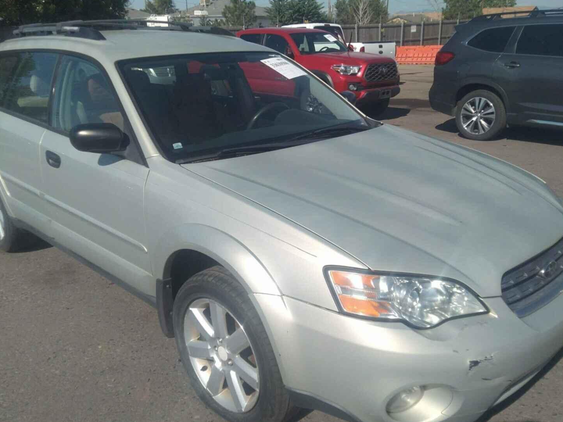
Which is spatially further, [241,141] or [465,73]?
[465,73]

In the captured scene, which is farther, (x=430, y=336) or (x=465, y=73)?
(x=465, y=73)

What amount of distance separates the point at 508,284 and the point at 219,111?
1.96 metres

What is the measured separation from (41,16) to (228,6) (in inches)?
2466

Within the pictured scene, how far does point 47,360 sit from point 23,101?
77.1 inches

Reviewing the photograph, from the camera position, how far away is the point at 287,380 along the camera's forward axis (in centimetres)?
244

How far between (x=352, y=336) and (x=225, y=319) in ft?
2.39

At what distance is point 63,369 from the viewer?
11.1ft

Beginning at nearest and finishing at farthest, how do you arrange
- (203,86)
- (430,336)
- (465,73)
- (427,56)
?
(430,336)
(203,86)
(465,73)
(427,56)

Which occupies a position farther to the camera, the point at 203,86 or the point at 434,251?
the point at 203,86

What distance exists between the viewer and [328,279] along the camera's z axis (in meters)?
2.31

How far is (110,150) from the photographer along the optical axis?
10.5ft

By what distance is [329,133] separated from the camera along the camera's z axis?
3741mm

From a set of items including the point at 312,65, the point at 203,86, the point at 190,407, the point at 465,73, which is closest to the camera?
the point at 190,407

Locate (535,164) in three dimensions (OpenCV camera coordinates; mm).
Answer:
(3321, -610, 7828)

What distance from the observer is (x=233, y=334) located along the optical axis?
8.78 feet

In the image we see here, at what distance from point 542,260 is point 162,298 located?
1.85 meters

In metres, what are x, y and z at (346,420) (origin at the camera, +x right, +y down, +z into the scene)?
(0.26, 0.84, 2.36)

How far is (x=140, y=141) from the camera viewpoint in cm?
319

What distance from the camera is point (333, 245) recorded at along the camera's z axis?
2376mm

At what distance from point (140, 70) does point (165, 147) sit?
1.98 ft

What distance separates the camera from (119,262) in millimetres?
3463

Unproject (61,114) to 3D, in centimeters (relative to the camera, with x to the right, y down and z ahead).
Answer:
(-143, -63, 387)
